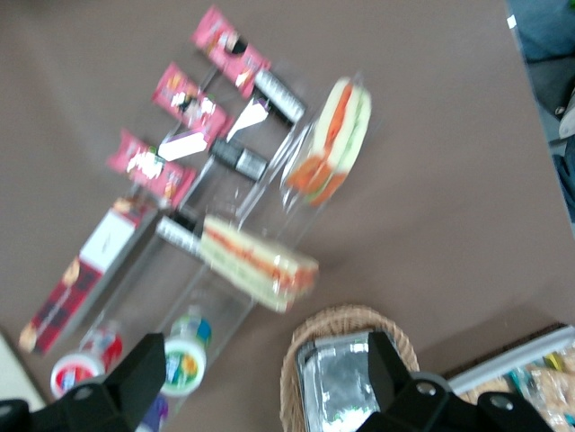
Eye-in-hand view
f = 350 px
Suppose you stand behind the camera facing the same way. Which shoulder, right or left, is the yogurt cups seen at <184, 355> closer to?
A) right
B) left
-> B
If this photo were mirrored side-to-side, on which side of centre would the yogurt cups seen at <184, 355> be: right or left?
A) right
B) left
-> A
